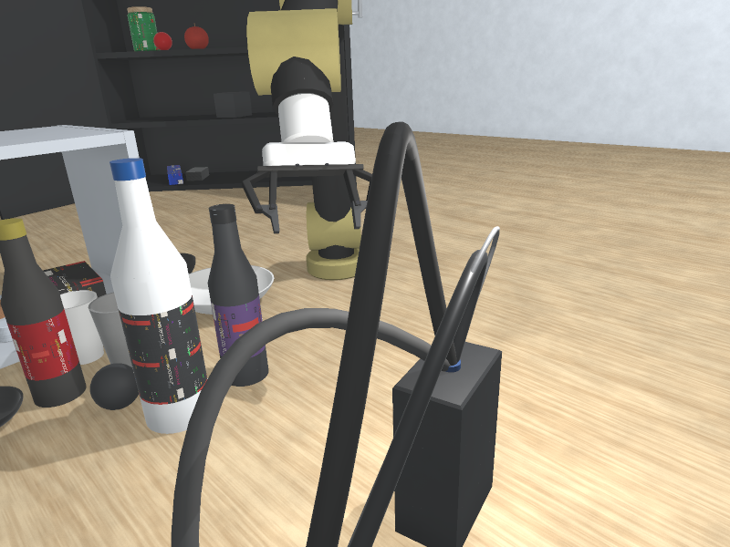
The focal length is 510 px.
Which is at a greater distance from the camera, the surface at (56,81) or the ball at (114,387)? The surface at (56,81).
Find the distance between the surface at (196,344) and the ball at (114,387). Approximately 119 mm.
depth from camera for the bottle at (234,293) Approximately 607 mm.
I'd like to know the distance between the bottle at (234,293) and the surface at (700,387). Approximately 578 mm.
how far apart the surface at (195,350) and the surface at (380,291) Approximately 417 mm.
Which is the more faraway one, the surface at (380,291) or the surface at (195,350)? The surface at (195,350).
Now find how far the surface at (339,243) is from the surface at (56,81). Approximately 1197 mm.
